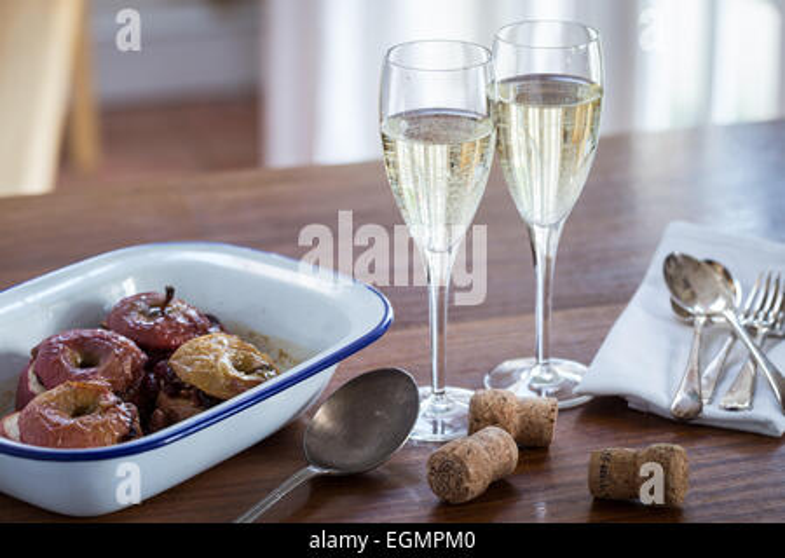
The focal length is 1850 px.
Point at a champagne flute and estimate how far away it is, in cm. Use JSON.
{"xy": [436, 183], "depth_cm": 91.4}
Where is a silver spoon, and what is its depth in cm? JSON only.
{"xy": [353, 431], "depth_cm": 91.8}
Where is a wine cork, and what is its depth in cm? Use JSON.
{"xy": [634, 473], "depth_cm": 87.1}
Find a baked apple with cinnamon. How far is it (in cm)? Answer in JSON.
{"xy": [74, 417], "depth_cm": 86.9}
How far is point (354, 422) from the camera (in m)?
0.922
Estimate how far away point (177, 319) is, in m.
0.957
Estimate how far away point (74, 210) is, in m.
1.270
